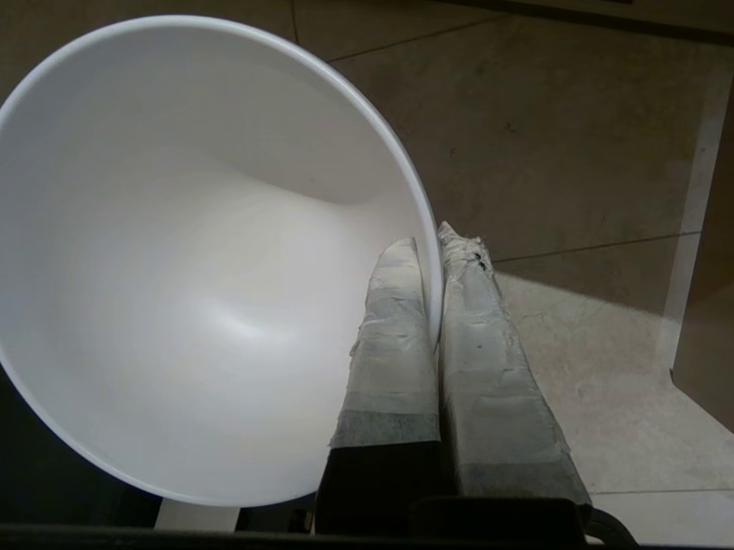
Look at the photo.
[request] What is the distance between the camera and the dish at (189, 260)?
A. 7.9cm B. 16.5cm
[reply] B
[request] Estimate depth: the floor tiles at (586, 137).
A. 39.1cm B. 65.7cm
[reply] B
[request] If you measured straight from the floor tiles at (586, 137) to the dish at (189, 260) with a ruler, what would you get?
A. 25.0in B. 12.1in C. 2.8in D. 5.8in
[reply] A
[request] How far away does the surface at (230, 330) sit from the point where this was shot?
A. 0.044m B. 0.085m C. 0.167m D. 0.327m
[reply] C
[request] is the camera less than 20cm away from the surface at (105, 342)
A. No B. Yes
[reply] B
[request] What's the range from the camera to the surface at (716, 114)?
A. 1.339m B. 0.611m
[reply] B
